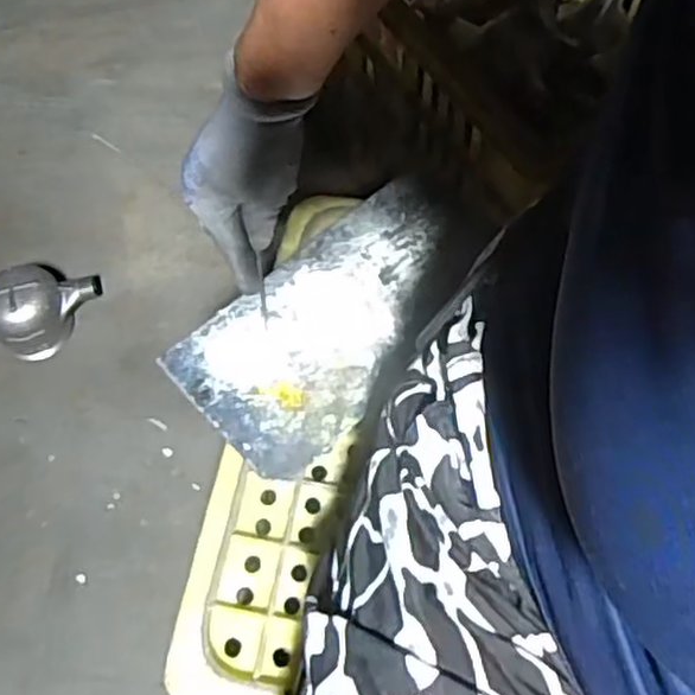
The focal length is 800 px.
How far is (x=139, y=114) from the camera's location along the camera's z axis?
40.57 inches

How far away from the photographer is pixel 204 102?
41.12 inches

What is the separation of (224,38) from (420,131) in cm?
45.7

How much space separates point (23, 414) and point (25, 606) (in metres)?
0.18

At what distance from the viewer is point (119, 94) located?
3.402 ft

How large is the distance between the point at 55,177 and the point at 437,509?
2.648 ft

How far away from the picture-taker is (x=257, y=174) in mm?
445

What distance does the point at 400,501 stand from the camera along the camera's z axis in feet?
1.17

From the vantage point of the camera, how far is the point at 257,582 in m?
0.47

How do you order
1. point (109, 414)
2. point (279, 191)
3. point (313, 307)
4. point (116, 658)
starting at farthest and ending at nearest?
point (109, 414) > point (116, 658) > point (313, 307) > point (279, 191)

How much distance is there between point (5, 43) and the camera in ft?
3.50

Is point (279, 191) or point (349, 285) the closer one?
point (279, 191)

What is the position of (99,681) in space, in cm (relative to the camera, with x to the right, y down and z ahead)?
(-21.3, 28.1, 73.3)

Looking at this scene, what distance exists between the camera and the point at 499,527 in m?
0.33

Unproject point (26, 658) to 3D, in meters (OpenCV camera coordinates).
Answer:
(-0.280, 0.267, 0.744)

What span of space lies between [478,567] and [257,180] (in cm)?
24.0

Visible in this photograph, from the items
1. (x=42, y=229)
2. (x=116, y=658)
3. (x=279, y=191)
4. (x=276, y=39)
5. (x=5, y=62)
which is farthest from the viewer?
(x=5, y=62)

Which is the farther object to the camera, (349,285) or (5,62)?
(5,62)

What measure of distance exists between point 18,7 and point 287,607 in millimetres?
988

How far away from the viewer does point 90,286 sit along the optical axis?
84.9 centimetres

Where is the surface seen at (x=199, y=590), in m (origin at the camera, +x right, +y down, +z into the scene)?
(-0.081, 0.130, 0.461)

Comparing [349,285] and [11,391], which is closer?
[349,285]

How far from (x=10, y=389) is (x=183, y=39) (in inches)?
21.49
